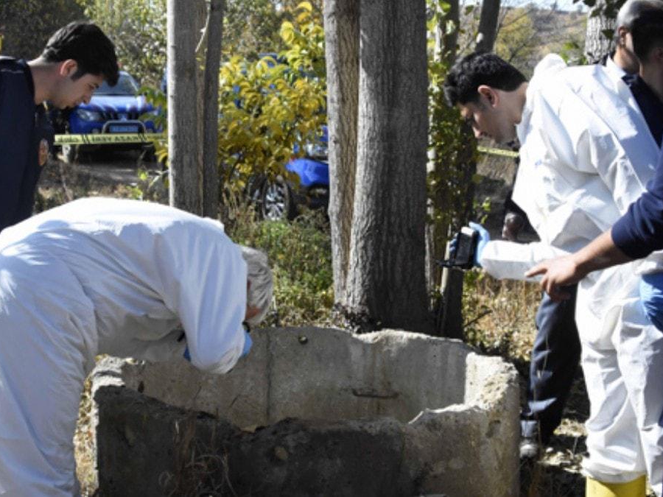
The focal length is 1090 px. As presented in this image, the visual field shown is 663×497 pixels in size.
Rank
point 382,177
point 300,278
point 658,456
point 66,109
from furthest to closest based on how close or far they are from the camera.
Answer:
point 300,278
point 382,177
point 66,109
point 658,456

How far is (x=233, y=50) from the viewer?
13.4 meters

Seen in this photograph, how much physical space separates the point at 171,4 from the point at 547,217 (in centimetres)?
305

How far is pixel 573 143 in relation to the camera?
146 inches

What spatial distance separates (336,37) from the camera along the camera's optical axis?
19.8 feet

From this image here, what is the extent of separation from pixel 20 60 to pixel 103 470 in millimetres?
1630

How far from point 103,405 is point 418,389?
61.2 inches

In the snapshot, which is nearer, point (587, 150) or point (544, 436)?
point (587, 150)

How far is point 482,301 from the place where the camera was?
293 inches

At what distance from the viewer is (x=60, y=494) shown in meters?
3.34

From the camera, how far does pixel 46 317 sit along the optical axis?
10.5 feet

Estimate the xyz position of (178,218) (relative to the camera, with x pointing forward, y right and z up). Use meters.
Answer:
(3.32, -0.47, 0.09)

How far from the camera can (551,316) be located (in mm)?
5108

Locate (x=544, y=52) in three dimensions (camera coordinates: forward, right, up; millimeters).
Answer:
(33287, 6513, 5985)

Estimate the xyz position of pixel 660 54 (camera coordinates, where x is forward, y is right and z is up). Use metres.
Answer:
(4.25, 1.28, 0.76)

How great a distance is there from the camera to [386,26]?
550 cm

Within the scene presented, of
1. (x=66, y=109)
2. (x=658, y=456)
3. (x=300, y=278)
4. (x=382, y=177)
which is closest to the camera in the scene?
(x=658, y=456)

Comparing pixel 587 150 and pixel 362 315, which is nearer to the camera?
pixel 587 150

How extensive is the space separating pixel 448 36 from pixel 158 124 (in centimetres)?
248

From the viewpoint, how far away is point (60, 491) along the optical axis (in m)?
3.34

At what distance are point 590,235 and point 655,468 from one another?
2.67 feet

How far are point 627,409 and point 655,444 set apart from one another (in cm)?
20

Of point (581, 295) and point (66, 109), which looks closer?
point (581, 295)
